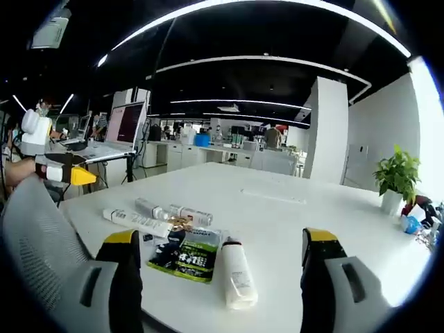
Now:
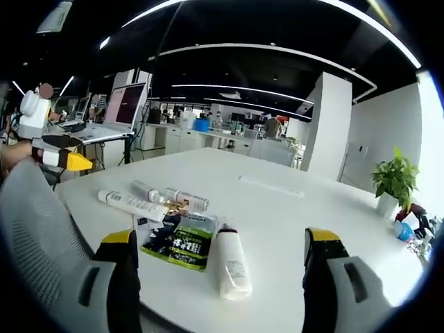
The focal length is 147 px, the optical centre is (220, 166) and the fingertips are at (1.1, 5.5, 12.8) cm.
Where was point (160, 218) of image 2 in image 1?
[165, 234]
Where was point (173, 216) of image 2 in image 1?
[177, 231]
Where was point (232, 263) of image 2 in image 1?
[237, 274]
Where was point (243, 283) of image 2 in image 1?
[248, 292]
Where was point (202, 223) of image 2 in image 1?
[206, 237]
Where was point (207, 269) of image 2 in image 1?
[213, 281]
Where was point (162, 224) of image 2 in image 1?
[167, 240]
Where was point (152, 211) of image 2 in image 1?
[156, 227]
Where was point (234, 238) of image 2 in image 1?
[238, 250]
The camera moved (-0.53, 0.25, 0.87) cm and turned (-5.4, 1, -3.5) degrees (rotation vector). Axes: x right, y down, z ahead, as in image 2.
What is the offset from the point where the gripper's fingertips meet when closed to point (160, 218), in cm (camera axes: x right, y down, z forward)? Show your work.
Match in image 1: (165, 234)
Lens distortion: too large to triangulate
Depth ≈ 27.2 cm
Right of the camera ≈ -12.4 cm
Down from the camera ≈ 10.8 cm
Offset = (right, down, depth) - fingertips = (-12.4, 10.8, 27.2) - (1.1, 5.5, 12.8) = (-13.5, 5.3, 14.4) cm
Between the fingers? no
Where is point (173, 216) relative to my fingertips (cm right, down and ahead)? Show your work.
Match in image 1: (177, 231)
Lens distortion: small
Without the rotation = (177, 231) rotated by (5.4, -1, 3.5) degrees = (172, 213)
Shift in y = 213 - 216 = -3 px, too small to triangulate
Depth ≈ 30.4 cm
Right of the camera ≈ -10.7 cm
Down from the camera ≈ 11.2 cm
Offset = (right, down, depth) - fingertips = (-10.7, 11.2, 30.4) - (1.1, 5.5, 12.8) = (-11.8, 5.7, 17.6) cm
Between the fingers? no
